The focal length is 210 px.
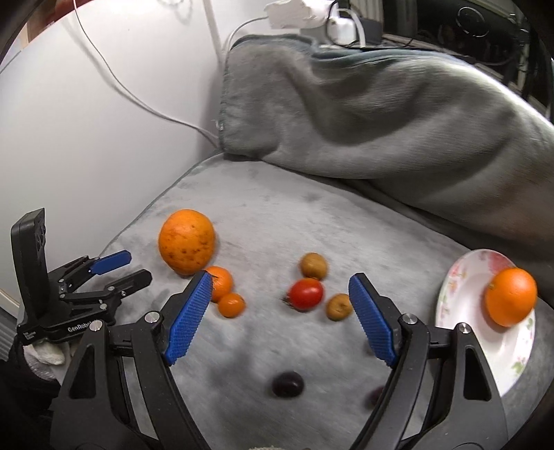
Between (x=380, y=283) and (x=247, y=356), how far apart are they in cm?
15.3

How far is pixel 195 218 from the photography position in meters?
0.220

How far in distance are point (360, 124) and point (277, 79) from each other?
136 mm

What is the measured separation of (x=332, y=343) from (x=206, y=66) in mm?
447

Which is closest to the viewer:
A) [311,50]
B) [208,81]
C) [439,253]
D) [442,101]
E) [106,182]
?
[442,101]

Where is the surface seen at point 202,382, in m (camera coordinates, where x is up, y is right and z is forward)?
(-0.160, -0.075, 0.152)

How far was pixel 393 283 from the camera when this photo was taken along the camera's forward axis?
19.5 cm

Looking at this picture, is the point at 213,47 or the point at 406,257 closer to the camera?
the point at 406,257

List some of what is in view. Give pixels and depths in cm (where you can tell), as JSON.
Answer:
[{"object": "red tomato", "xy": [306, 294], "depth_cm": 18.3}, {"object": "medium orange", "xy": [511, 297]}, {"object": "dark grape", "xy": [288, 384], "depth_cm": 13.5}, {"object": "flowered plate", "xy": [460, 294]}]

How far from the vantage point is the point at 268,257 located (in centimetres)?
24.0

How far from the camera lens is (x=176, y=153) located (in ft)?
1.139

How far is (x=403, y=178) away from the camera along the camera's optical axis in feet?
0.715

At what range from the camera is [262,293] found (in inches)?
8.40

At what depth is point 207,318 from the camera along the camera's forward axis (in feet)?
0.652

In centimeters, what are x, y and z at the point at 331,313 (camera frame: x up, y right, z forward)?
(-8.6, 4.8, 17.6)

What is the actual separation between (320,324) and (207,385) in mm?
129

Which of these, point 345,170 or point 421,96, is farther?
point 345,170

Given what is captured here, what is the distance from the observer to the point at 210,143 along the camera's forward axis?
394mm
